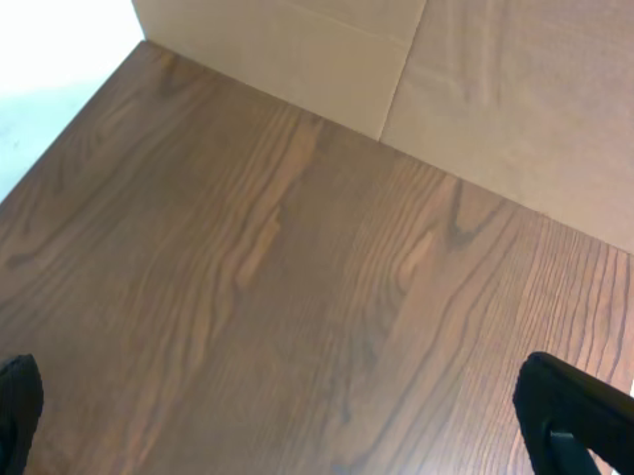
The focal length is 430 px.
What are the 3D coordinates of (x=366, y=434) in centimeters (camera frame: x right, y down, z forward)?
(5.4, 21.9, 48.0)

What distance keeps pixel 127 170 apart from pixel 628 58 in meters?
0.56

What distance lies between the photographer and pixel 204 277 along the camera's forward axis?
1.745 ft

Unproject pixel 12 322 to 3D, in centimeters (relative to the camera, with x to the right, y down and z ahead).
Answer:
(-37.4, 10.5, 49.6)

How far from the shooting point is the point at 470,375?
0.51 meters

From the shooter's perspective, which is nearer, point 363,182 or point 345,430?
point 345,430

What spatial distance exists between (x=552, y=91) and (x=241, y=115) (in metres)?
0.39

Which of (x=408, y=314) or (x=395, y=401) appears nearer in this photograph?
(x=395, y=401)

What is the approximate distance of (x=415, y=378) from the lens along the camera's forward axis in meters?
0.51

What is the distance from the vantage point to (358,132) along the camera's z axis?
2.041 ft

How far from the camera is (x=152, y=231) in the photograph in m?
0.55

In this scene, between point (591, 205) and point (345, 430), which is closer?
point (345, 430)

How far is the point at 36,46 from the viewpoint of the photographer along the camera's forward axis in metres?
0.50

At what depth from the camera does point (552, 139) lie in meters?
0.48

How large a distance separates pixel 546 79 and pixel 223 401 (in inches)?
18.52

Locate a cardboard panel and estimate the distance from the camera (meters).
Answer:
(526, 107), 0.455 meters

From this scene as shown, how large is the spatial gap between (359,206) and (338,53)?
0.636 ft

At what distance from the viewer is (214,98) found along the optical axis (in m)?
0.63
